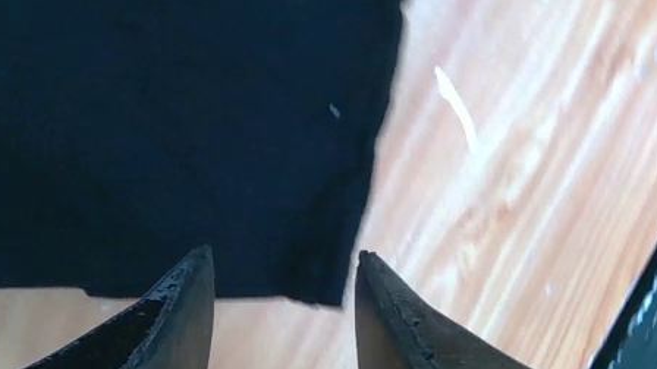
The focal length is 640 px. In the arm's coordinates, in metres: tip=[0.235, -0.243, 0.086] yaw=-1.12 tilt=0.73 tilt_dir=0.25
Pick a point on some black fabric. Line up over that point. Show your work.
Black fabric: pixel (60, 90)
Going straight down, the gripper lands at: (248, 205)
Offset right in the picture ~ -0.059 m
Offset up in the picture ~ 0.039 m
Picture right, in the arm's axes = (cos(yaw), sin(yaw)) = (cos(-1.12), sin(-1.12)) = (0.436, -0.900)
Picture up, in the arm's axes = (-sin(yaw), cos(yaw)) = (0.900, 0.436)
Move = offset right * picture right + offset up * picture up = -0.059 * (0.436, -0.900) + 0.039 * (0.900, 0.436) = (0.009, 0.070) m
Target = tip + move = (0.235, -0.243) + (0.009, 0.070) = (0.244, -0.173) m
Length of the move = sqrt(0.009**2 + 0.070**2) = 0.071 m
Lined up before moving (within 0.02 m)? 0.071 >= 0.02, so no
